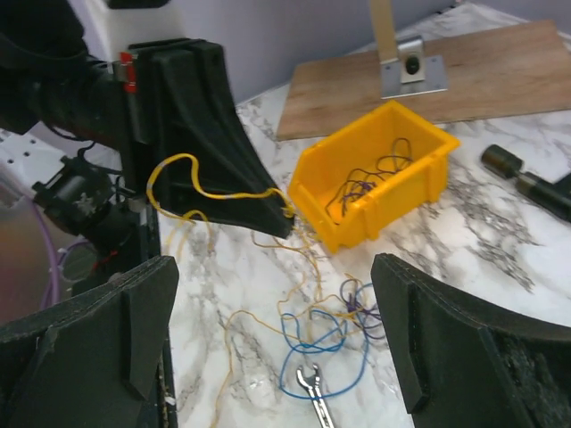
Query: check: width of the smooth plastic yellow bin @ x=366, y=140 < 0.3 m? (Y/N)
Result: Y
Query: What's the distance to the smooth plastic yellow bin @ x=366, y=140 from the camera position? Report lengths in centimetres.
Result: I'd estimate 46.3 cm.
